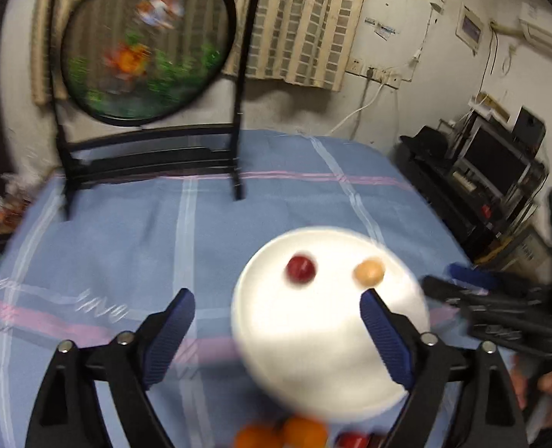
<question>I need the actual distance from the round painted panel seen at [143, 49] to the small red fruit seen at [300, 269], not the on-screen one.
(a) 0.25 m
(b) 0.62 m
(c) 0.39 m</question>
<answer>c</answer>
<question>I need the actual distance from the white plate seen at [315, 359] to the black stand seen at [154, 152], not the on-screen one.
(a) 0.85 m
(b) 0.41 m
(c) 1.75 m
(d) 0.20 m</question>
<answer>b</answer>
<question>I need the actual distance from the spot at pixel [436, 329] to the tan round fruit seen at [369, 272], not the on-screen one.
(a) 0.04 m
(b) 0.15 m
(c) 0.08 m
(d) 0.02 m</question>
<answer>b</answer>
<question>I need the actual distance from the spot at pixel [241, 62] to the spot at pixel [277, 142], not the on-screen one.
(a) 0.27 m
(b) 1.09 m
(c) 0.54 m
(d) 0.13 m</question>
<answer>a</answer>
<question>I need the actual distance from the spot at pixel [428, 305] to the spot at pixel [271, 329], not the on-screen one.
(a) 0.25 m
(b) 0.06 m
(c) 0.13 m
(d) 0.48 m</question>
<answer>a</answer>
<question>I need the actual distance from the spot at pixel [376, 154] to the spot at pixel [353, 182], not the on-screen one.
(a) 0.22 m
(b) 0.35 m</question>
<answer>a</answer>
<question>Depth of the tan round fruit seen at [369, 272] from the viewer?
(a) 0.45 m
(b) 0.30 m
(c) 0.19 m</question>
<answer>b</answer>
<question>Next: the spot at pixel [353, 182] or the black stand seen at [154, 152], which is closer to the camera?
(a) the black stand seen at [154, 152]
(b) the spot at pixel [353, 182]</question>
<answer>a</answer>
